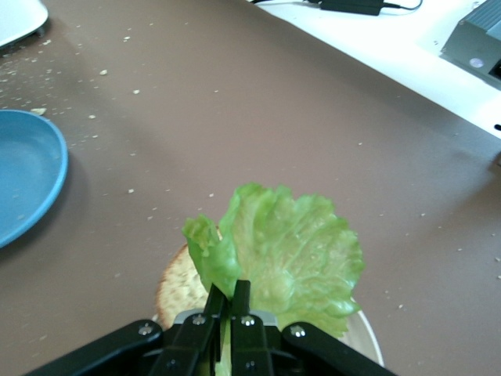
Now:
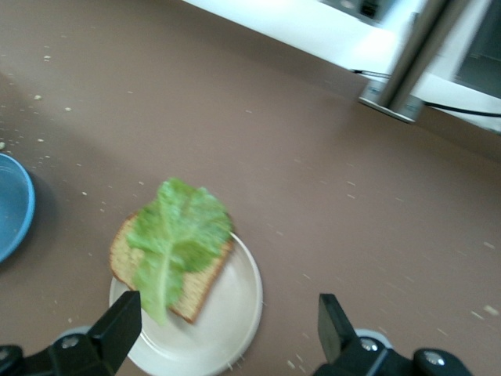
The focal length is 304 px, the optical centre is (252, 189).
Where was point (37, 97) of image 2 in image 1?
[102, 72]
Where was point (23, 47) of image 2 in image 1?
[103, 24]
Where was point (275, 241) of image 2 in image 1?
[393, 316]
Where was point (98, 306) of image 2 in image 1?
hidden
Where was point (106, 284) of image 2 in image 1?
hidden
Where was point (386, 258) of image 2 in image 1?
out of view
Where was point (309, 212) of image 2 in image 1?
[440, 285]
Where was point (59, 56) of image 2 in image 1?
[140, 40]
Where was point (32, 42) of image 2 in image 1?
[114, 22]
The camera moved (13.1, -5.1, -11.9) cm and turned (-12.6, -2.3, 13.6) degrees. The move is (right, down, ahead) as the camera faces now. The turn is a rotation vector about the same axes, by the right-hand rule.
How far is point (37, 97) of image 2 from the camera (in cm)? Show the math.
In image 1: (102, 72)
Lens distortion: small
With the camera's turn undone = (102, 72) rotated by (12.6, 2.3, -13.6) degrees = (69, 34)
Disparity in y = 34 - 97 = -63 px
Pixels from centre = 34 - 189 = -155 px
Depth = (focal length × move down - pixels from centre × move ahead) / disparity = (304 × (-5.1) - (-155) × (-11.9)) / (-63) = (-1550.4 - 1844.5) / (-63) = -3394.9 / (-63) = 53.9 cm
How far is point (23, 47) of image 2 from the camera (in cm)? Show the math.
In image 1: (103, 24)
Lens distortion: small
With the camera's turn undone = (103, 24) rotated by (12.6, 2.3, -13.6) degrees = (51, -23)
Disparity in y = -23 - 47 = -70 px
Pixels from centre = -23 - 189 = -212 px
Depth = (focal length × move down - pixels from centre × move ahead) / disparity = (304 × (-5.1) - (-212) × (-11.9)) / (-70) = (-1550.4 - 2522.8) / (-70) = -4073.2 / (-70) = 58.2 cm
